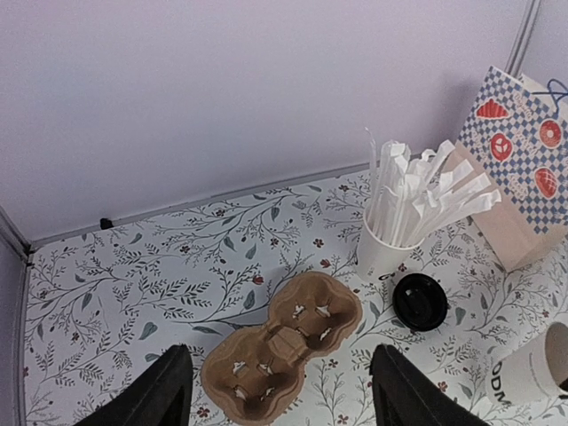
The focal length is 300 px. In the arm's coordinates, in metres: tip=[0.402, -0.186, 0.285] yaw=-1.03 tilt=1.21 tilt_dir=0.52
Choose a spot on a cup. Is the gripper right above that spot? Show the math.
Cup: pixel (379, 259)
Spot straight below the gripper: (267, 415)
Error right in the picture ≈ 0.139 m
Error up in the picture ≈ 0.185 m
Picture right, in the arm's axes = (cos(yaw), sin(yaw)) = (cos(-1.03), sin(-1.03)) = (0.515, -0.857)
Picture up, in the arm's axes = (-sin(yaw), cos(yaw)) = (0.857, 0.515)
Move = error right × picture right + error up × picture up = 0.139 × (0.515, -0.857) + 0.185 × (0.857, 0.515) = (0.230, -0.024) m
Target = tip + move = (0.402, -0.186) + (0.230, -0.024) = (0.632, -0.210) m
Length of the move = √(0.230² + (-0.024)²) = 0.231 m
Lined up (within 0.02 m)? 0.231 ≥ 0.02, so no
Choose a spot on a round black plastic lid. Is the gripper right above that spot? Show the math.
Round black plastic lid: pixel (419, 297)
Spot straight below the gripper: (267, 415)
Error right in the picture ≈ 0.225 m
Error up in the picture ≈ 0.161 m
Picture right, in the arm's axes = (cos(yaw), sin(yaw)) = (cos(-1.03), sin(-1.03)) = (0.515, -0.857)
Picture up, in the arm's axes = (-sin(yaw), cos(yaw)) = (0.857, 0.515)
Move = error right × picture right + error up × picture up = 0.225 × (0.515, -0.857) + 0.161 × (0.857, 0.515) = (0.254, -0.110) m
Target = tip + move = (0.402, -0.186) + (0.254, -0.110) = (0.656, -0.296) m
Length of the move = √(0.254² + (-0.110)²) = 0.277 m
Lined up (within 0.02 m)? 0.277 ≥ 0.02, so no
